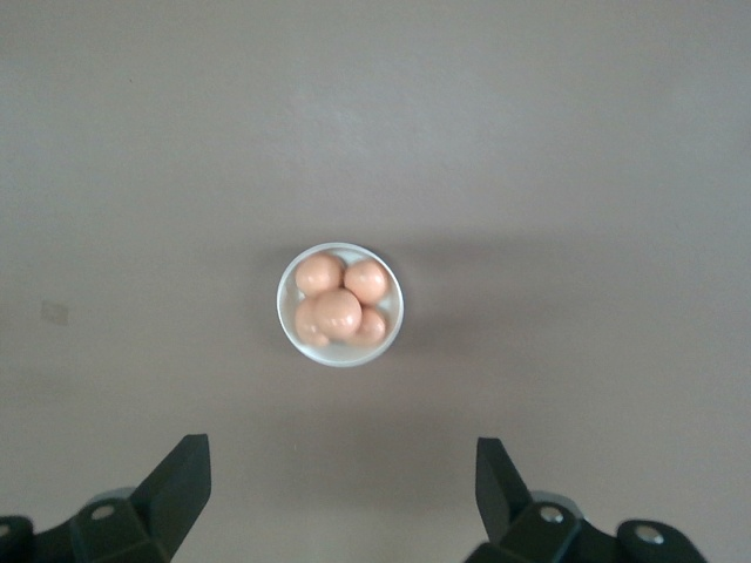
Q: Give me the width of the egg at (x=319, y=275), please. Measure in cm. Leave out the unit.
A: 4.7
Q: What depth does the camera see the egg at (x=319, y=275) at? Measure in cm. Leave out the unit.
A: 41.6
